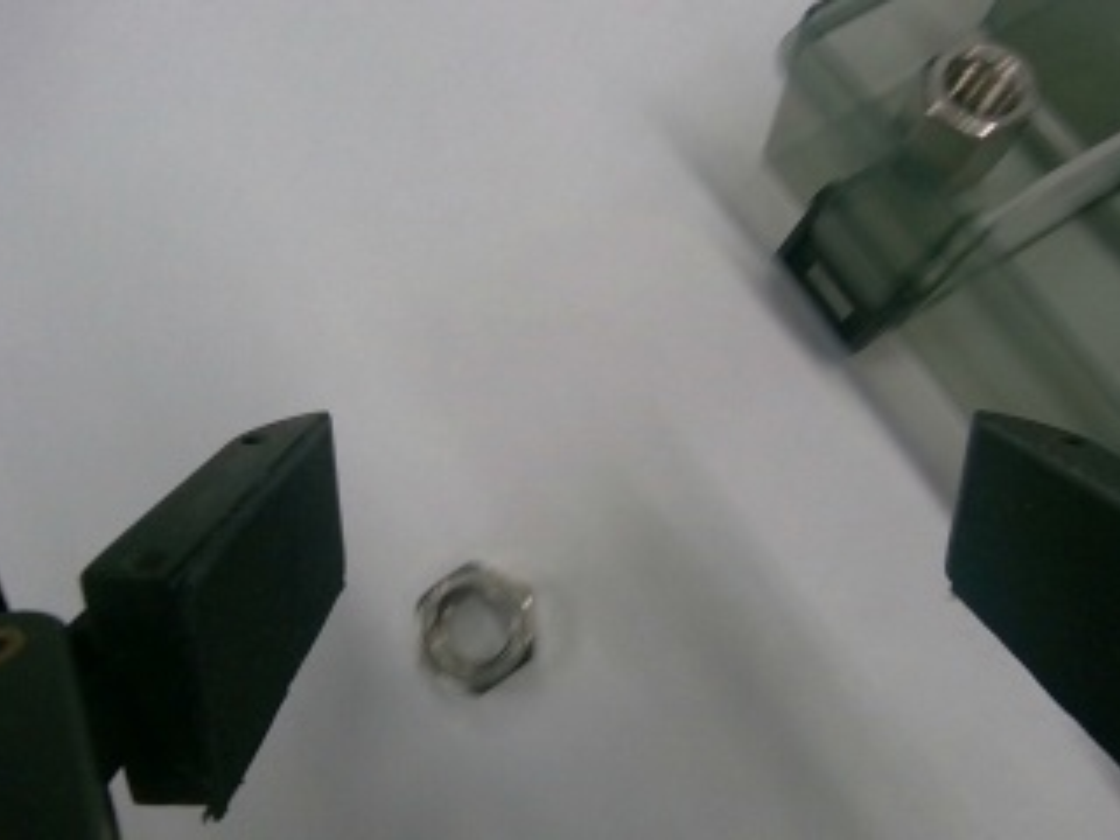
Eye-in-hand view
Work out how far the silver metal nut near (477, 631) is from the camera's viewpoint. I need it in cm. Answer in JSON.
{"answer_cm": 14.5}
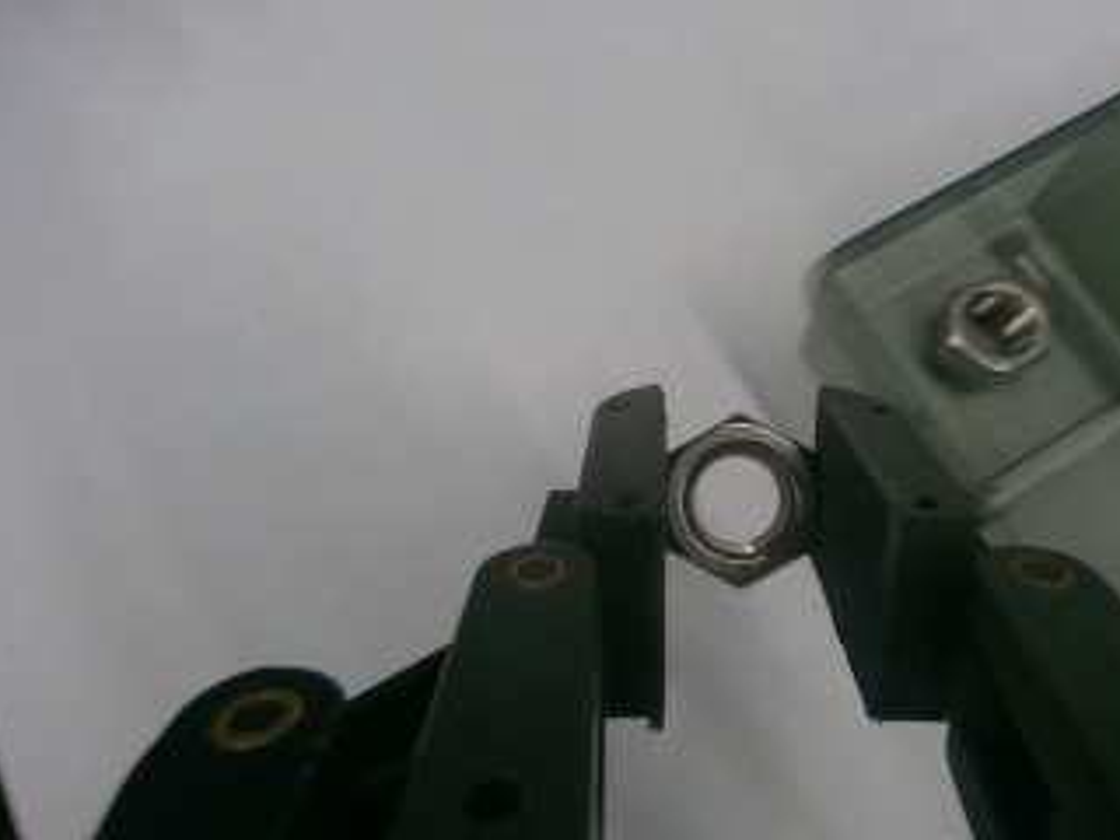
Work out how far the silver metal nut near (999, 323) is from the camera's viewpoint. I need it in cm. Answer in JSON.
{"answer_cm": 16.3}
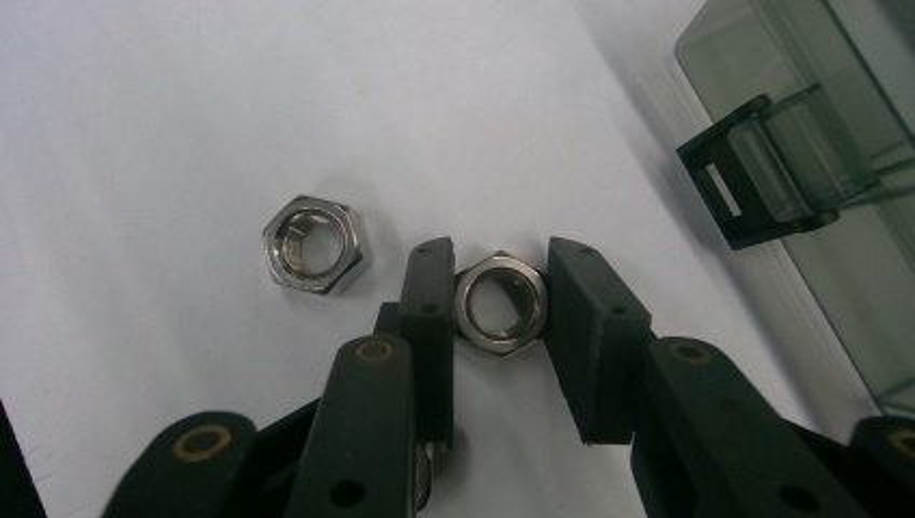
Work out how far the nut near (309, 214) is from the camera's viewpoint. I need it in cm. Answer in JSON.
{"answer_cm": 10.4}
